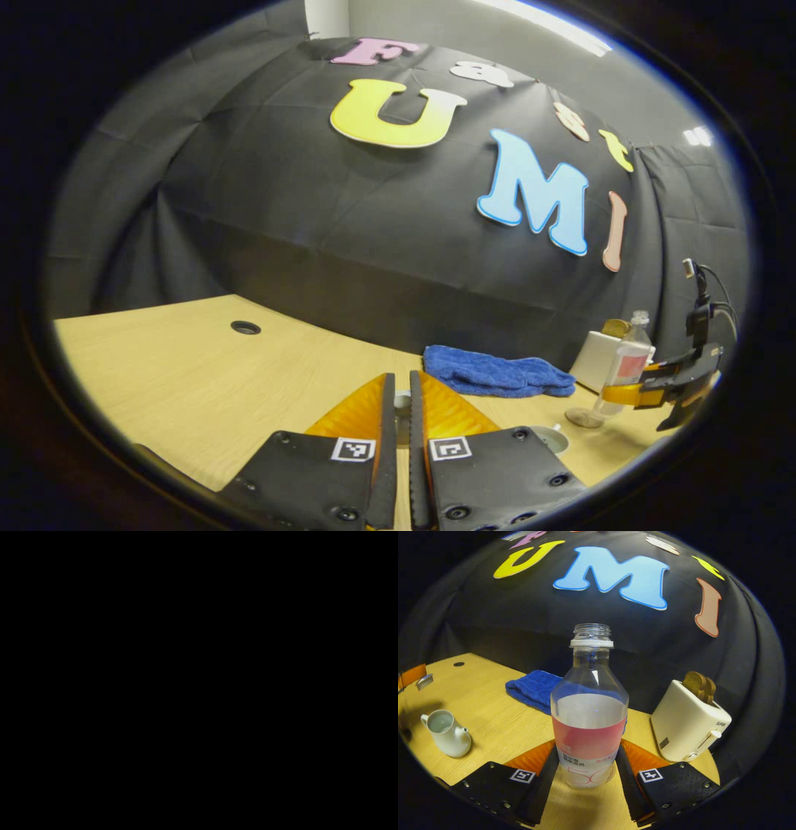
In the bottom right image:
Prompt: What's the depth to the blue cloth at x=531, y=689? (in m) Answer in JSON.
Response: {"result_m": 0.306}

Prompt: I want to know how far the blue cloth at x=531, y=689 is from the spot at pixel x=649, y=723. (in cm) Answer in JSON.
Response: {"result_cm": 36.3}

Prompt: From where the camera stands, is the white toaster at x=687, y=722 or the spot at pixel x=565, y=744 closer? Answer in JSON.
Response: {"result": "spot at pixel x=565, y=744"}

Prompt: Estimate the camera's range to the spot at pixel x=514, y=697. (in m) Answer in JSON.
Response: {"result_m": 0.294}

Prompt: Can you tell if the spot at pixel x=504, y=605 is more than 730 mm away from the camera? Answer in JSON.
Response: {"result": false}

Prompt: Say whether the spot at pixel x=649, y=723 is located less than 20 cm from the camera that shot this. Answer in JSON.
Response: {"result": false}

